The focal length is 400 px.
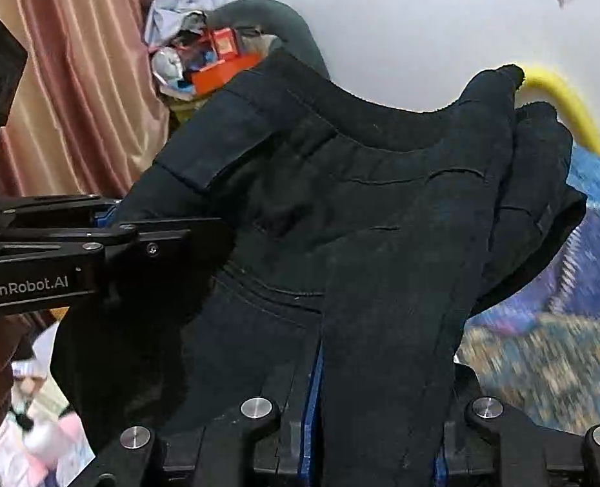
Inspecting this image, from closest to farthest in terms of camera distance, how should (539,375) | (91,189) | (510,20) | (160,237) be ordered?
(160,237)
(539,375)
(510,20)
(91,189)

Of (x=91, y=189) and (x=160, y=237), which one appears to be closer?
(x=160, y=237)

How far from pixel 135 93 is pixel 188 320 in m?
1.75

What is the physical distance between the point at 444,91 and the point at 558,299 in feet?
3.89

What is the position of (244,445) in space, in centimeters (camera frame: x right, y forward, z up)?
(-1.2, 7.0, -3.9)

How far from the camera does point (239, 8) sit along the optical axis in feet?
4.72

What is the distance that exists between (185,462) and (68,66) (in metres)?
1.77

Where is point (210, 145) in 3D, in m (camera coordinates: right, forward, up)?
(-0.042, 0.177, 0.044)

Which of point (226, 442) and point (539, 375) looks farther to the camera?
point (539, 375)

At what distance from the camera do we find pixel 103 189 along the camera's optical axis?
61.92 inches

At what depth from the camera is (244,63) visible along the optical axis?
56.66 inches

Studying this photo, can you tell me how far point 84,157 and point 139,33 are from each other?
2.075ft

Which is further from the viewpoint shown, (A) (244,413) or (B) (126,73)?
(B) (126,73)

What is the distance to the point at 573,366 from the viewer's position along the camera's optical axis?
28.3 cm

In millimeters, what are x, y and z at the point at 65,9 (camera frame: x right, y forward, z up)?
(-1048, 1261, 957)

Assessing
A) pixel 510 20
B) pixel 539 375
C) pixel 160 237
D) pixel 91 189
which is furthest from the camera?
pixel 91 189

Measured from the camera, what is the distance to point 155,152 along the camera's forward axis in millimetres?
1663

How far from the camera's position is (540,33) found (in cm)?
99.4

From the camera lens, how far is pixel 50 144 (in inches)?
53.38

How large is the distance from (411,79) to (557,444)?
1.55 meters

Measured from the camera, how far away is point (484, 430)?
0.07m

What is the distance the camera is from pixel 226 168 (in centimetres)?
17.3

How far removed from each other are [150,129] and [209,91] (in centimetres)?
40.6
